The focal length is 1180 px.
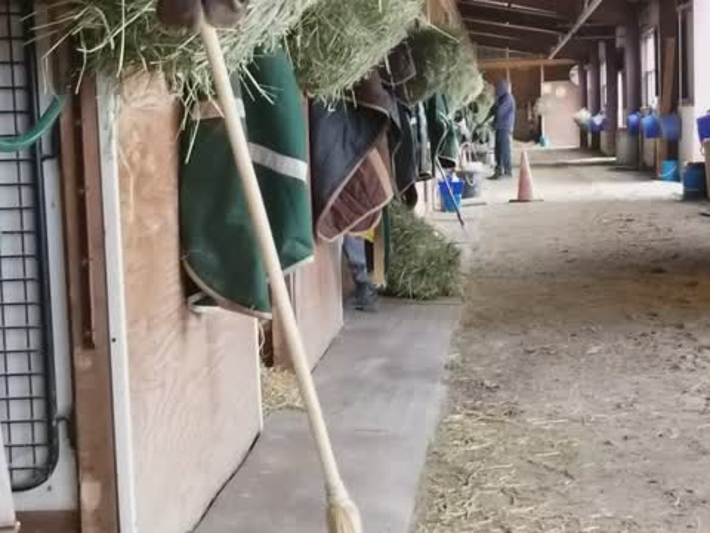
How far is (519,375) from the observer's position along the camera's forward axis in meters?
4.13

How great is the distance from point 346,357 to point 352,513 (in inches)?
114

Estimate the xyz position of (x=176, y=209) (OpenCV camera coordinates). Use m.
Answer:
(-0.36, -0.11, 2.35)

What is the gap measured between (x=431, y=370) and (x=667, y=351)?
3.19 ft

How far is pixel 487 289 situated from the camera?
6081mm

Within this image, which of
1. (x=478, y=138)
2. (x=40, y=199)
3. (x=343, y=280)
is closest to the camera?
(x=40, y=199)

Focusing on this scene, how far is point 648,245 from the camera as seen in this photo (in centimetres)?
776

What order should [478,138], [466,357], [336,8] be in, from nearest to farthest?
[336,8] → [466,357] → [478,138]

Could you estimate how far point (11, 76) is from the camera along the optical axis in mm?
1902

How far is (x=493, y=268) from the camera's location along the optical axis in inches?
271

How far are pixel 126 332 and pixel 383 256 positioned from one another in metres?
2.81

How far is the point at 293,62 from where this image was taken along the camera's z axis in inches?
116

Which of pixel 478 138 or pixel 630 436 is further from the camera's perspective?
pixel 478 138

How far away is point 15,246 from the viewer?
6.48 ft

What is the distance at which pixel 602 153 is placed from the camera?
74.7 ft

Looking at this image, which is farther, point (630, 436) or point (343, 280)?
point (343, 280)

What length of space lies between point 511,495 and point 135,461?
1.12 meters

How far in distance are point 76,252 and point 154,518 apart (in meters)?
0.54

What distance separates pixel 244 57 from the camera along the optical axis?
2.07 metres

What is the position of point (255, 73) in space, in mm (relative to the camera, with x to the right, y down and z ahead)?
(-208, -403, 2451)

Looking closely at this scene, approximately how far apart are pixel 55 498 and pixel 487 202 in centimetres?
1027

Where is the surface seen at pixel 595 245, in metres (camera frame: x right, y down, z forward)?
(1.62, -0.14, 7.92)

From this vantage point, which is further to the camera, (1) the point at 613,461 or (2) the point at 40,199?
(1) the point at 613,461
